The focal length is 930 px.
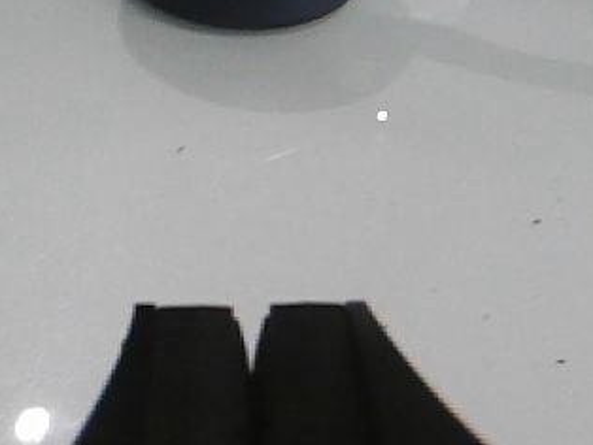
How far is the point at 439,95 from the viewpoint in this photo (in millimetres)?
514

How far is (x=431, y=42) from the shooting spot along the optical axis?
1.813ft

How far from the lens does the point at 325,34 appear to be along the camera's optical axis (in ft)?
1.79

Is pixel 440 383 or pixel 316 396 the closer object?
pixel 316 396

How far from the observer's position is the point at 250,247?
1.348 feet

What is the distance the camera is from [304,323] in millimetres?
112

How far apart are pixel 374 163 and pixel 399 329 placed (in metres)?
0.10

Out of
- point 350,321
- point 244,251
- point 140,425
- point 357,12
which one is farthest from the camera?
point 357,12

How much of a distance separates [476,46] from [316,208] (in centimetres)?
18.4

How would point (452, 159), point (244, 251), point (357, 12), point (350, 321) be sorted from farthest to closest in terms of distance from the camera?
point (357, 12) > point (452, 159) > point (244, 251) > point (350, 321)

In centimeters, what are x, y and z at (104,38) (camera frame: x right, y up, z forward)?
(-10.9, 10.4, 51.5)

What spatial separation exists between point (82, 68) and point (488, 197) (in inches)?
8.74

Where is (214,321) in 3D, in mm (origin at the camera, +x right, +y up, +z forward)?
(-10, -11, 109)

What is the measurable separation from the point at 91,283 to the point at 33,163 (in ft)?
0.27

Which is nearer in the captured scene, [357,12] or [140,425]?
[140,425]

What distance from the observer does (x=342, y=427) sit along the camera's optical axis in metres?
0.10

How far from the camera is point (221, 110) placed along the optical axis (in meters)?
0.48

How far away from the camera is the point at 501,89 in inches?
20.63

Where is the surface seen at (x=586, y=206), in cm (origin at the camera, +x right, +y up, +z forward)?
(13.8, 0.9, 45.9)

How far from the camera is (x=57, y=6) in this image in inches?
21.02

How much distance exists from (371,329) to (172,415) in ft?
0.09

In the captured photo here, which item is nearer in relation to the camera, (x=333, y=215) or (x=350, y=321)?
(x=350, y=321)

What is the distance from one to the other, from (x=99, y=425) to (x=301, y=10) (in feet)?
1.55
